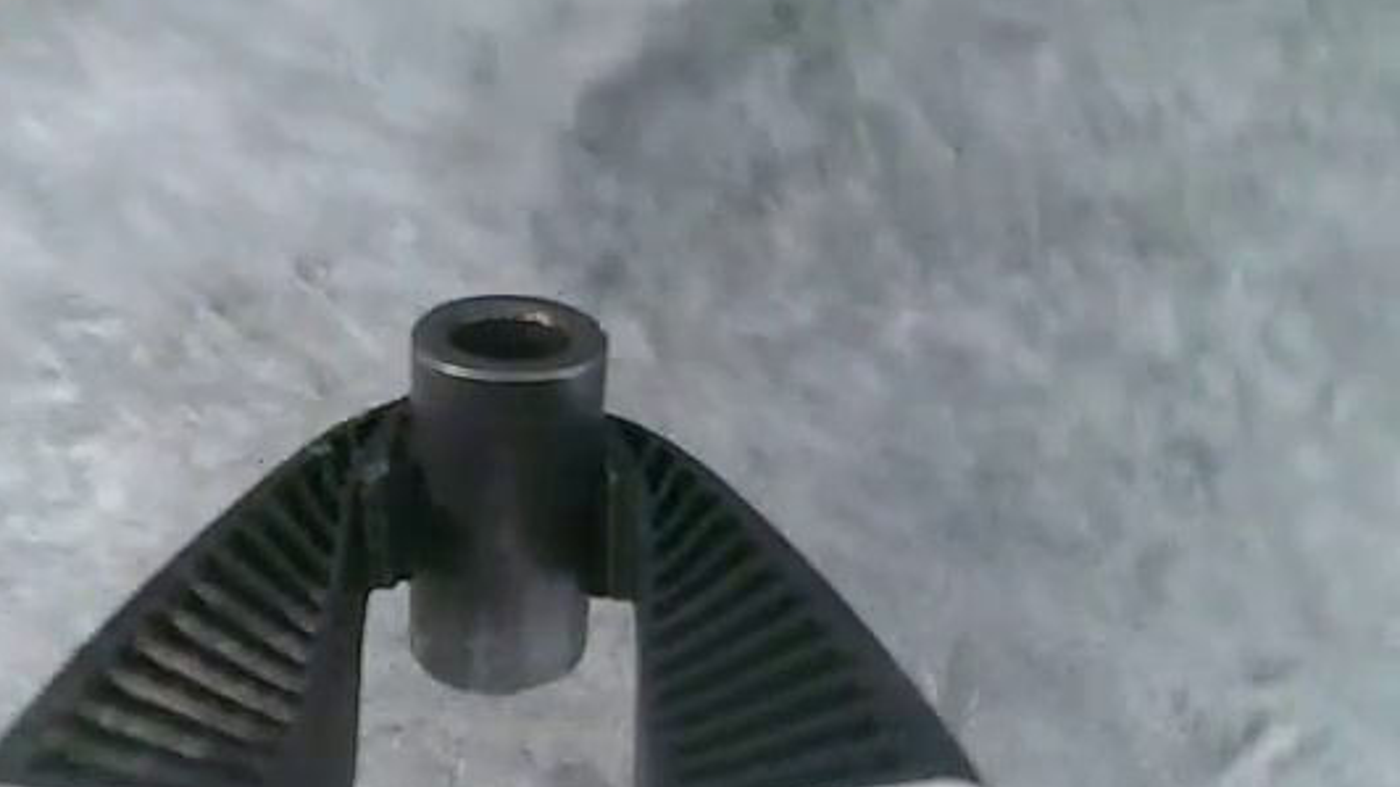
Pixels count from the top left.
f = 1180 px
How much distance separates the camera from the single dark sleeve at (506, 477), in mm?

111 millimeters

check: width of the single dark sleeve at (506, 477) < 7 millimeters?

nope

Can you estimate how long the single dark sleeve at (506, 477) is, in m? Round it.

0.04 meters

